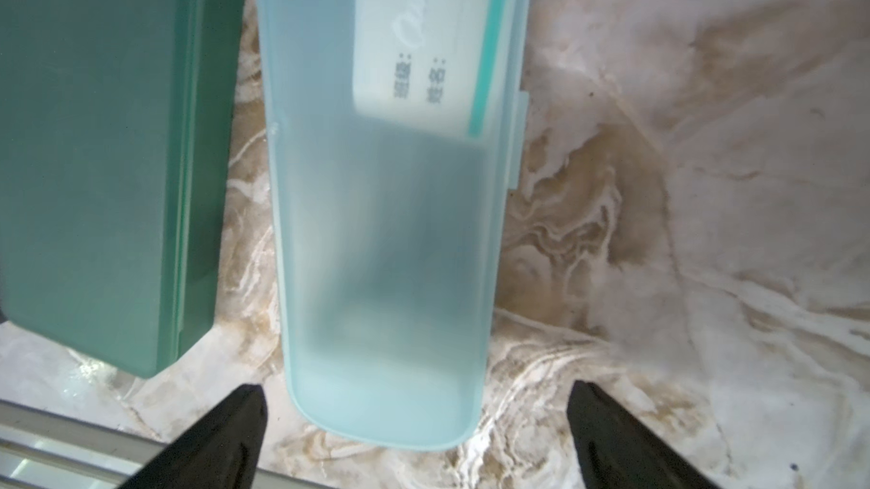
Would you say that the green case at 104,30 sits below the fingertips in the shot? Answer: no
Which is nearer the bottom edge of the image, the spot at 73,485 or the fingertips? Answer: the spot at 73,485
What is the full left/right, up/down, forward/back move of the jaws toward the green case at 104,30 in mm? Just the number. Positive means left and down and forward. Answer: [+87, -91, +37]
